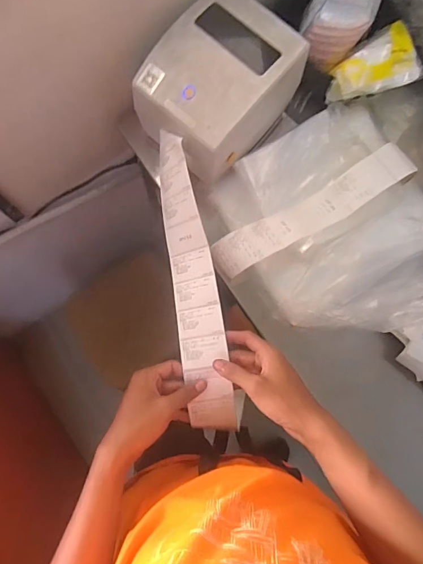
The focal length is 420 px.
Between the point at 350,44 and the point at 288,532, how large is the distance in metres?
0.733

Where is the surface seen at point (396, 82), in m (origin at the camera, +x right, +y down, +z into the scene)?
(0.313, -0.338, 0.739)

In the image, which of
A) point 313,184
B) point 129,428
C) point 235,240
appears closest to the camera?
point 129,428

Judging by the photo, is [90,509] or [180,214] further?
[180,214]

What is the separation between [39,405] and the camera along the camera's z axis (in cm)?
126.8

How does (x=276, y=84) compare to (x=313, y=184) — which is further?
(x=313, y=184)

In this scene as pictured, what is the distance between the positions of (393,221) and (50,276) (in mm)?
947

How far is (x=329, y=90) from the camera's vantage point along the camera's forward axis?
722 mm

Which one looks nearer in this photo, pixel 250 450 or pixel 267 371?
pixel 267 371

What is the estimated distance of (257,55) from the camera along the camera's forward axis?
628 millimetres

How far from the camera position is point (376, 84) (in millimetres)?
730

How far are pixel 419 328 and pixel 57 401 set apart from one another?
1.105 metres

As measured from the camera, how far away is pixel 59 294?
4.170 ft

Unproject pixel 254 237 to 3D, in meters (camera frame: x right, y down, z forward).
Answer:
(0.068, -0.071, 0.681)

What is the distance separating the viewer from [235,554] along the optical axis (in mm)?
326

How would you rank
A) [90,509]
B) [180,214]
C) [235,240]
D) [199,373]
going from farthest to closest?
[235,240] > [180,214] > [199,373] > [90,509]

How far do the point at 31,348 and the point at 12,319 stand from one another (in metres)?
0.110

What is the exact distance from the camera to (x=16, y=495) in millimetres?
1108

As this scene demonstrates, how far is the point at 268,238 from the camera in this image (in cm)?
68.0

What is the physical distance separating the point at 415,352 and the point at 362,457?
0.280 meters

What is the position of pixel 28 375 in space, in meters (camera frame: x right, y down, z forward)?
(-0.561, 0.289, 1.258)

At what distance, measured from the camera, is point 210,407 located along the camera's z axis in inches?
21.70

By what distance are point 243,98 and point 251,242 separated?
209 millimetres
